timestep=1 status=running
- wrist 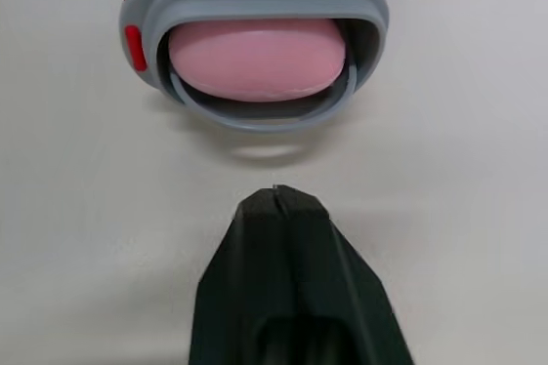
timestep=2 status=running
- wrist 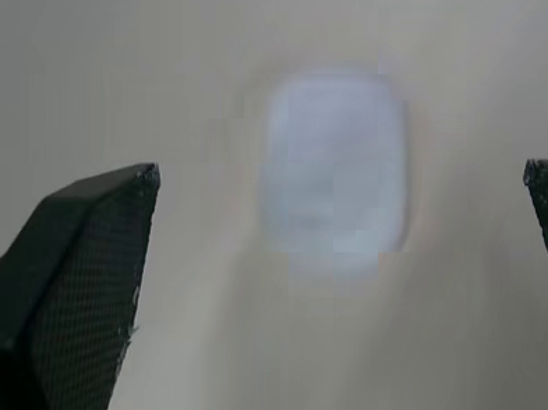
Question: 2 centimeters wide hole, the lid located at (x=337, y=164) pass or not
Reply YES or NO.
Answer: NO

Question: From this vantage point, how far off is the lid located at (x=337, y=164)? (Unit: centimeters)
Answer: roughly 13.0 centimeters

